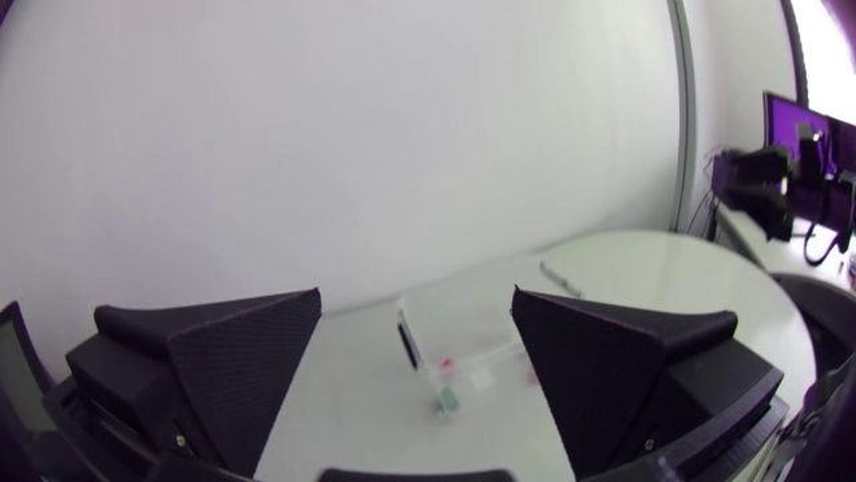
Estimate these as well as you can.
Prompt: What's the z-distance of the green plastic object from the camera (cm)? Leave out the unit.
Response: 46

